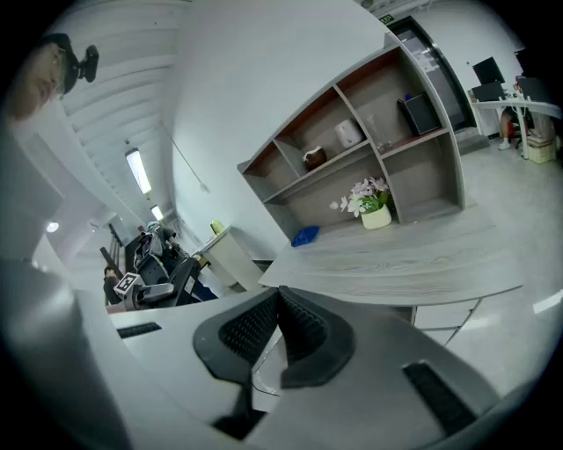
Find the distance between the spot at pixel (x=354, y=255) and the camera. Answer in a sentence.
Seen from the camera, the spot at pixel (x=354, y=255) lies at a depth of 46.6 cm.
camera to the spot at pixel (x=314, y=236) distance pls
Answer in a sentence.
From the viewpoint of this photo, the spot at pixel (x=314, y=236) is 77.4 cm away.
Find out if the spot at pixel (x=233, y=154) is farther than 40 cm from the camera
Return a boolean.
True
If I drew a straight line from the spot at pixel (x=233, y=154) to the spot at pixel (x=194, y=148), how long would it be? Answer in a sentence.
The actual distance between the spot at pixel (x=233, y=154) and the spot at pixel (x=194, y=148) is close to 67.4 cm.
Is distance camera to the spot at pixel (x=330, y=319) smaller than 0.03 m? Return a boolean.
False
